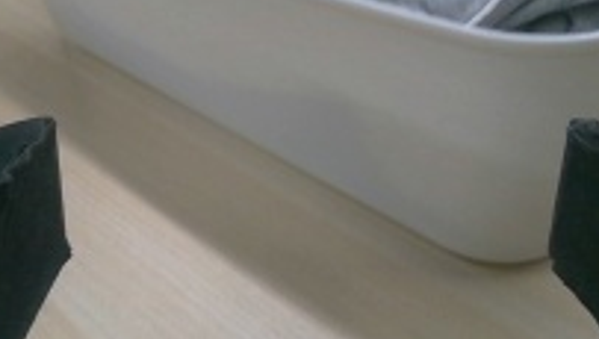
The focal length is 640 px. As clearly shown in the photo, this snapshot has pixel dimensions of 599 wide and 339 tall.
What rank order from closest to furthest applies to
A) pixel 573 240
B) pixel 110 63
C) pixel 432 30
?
pixel 573 240
pixel 432 30
pixel 110 63

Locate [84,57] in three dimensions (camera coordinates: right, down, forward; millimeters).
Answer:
(-104, -54, 298)

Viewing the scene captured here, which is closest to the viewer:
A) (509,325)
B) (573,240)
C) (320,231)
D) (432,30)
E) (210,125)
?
(573,240)

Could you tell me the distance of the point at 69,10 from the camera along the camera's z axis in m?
0.272

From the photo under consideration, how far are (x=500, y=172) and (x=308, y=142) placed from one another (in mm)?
66

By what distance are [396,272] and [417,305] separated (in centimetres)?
1.3

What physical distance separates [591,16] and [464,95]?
0.359ft

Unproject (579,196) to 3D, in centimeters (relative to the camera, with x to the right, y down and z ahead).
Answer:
(3.8, 0.3, 9.1)

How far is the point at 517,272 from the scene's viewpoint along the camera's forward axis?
209mm

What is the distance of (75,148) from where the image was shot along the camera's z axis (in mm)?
258

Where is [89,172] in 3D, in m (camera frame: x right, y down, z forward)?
(-0.083, 0.001, 0.249)

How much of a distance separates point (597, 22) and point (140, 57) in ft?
0.568

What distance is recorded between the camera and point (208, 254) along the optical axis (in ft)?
0.723

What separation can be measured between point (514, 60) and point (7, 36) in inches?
10.51

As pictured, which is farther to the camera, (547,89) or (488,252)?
(488,252)

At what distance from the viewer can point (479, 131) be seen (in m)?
0.160

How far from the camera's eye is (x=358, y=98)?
17.7cm

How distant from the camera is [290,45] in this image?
0.178 meters

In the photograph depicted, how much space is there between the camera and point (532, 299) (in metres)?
0.203

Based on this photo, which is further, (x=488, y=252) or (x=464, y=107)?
(x=488, y=252)

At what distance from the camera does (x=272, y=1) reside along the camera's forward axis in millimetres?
167

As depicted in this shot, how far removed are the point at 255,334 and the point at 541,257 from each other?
0.304 ft
